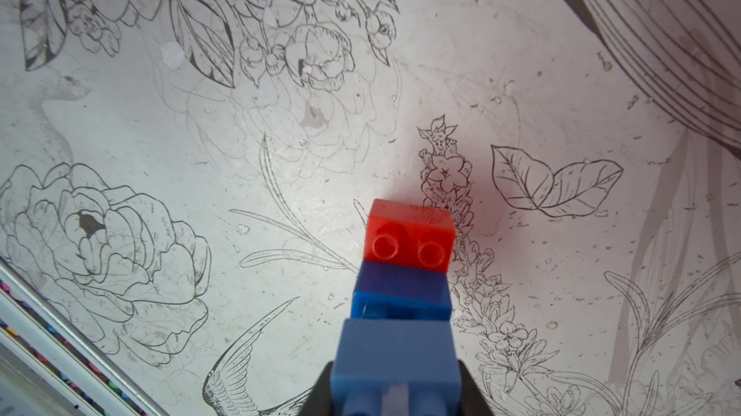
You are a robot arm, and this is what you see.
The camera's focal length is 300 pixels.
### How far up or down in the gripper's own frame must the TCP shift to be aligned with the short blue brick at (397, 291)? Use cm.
2.2 up

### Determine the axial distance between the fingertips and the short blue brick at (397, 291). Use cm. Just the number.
1.3

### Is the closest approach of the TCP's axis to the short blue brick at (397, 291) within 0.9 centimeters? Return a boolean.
false

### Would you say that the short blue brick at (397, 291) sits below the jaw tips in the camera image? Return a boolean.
false

